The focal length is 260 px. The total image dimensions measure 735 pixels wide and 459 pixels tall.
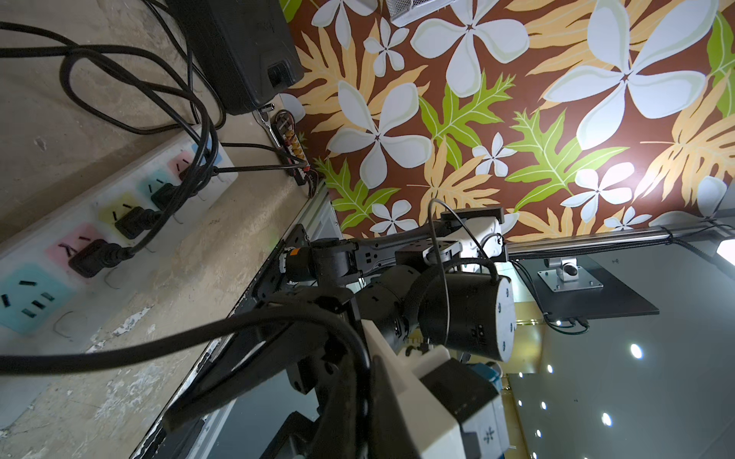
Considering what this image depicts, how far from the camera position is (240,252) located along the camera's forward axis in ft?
1.35

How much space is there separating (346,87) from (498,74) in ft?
1.09

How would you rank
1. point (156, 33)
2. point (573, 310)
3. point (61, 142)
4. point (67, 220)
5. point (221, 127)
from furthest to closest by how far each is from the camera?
point (573, 310), point (221, 127), point (156, 33), point (61, 142), point (67, 220)

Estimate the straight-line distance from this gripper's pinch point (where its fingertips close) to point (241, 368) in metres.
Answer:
0.07

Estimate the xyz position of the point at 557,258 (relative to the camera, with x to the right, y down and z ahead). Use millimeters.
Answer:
(525, 85, 702)

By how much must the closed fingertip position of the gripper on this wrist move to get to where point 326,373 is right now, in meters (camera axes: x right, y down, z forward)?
(-0.025, 0.041, 0.073)

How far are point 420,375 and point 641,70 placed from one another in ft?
2.34

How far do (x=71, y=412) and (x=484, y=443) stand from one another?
0.32m

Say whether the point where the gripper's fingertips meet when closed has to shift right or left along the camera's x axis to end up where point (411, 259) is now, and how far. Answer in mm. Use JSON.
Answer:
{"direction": "right", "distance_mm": 50}

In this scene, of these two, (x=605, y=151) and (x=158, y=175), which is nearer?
(x=158, y=175)

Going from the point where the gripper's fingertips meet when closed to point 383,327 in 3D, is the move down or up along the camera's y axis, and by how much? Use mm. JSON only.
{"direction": "down", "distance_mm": 22}

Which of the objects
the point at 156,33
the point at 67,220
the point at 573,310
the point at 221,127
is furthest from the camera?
the point at 573,310

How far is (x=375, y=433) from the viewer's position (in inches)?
2.43

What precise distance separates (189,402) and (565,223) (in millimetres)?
830

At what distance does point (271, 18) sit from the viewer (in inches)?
18.26

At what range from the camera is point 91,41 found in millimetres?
255

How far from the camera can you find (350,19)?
0.54 m

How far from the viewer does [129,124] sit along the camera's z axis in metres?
0.28

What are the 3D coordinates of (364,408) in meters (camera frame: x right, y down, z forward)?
(0.000, 0.051, 0.076)

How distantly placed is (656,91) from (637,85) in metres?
0.04

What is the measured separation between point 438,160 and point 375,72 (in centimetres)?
24.4

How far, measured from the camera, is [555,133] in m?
0.57

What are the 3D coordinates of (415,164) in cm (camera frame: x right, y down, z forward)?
(13.0, -14.9, 66.7)

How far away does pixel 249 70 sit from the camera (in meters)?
0.39

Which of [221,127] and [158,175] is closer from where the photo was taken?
[158,175]

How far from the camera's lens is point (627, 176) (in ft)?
1.94

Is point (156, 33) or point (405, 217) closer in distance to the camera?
point (156, 33)
